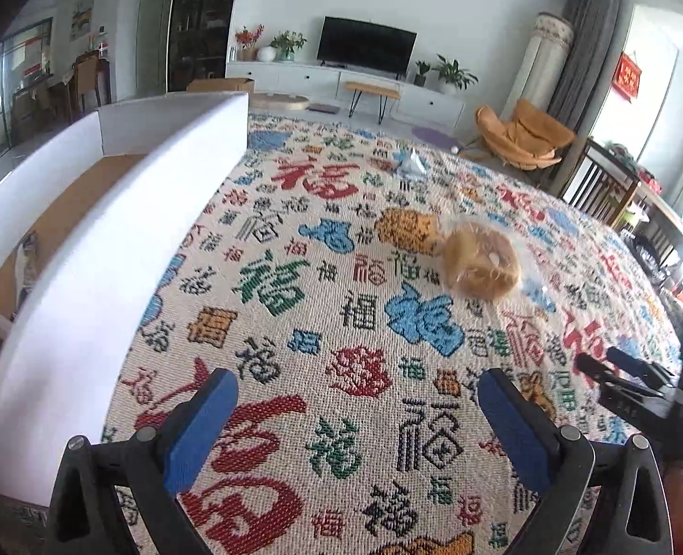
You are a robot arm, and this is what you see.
Give the depth of pixel [556, 360] relative to the camera. A rough figure will do. -> Depth: 237mm.
Please tell me the depth of pixel [166, 241] as seen from the camera. A rough figure will do. -> Depth: 230mm.
In this picture, how far from the camera is pixel [292, 70]? A rough figure will do. -> Approximately 2222mm.
What depth would a depth sensor at the camera report for pixel [336, 418]? A rough figure will do. -> 179mm.
From where the camera sits, does pixel [198, 280] lie nearer than pixel [445, 195]? Reply YES or NO. -> YES
